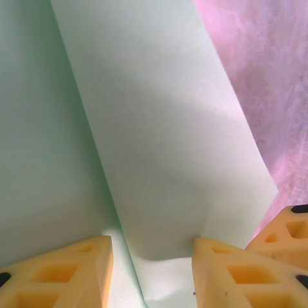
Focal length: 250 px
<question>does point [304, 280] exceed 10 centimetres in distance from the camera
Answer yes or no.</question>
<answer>No</answer>
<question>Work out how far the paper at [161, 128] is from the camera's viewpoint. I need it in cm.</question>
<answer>Roughly 7.9 centimetres from the viewpoint.</answer>
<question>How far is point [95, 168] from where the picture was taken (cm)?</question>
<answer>Maybe 8.6 centimetres.</answer>
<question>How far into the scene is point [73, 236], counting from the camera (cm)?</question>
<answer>8.5 centimetres from the camera.</answer>
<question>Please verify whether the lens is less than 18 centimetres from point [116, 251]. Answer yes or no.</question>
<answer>Yes</answer>
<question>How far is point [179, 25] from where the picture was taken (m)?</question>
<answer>It's 0.074 metres away.</answer>
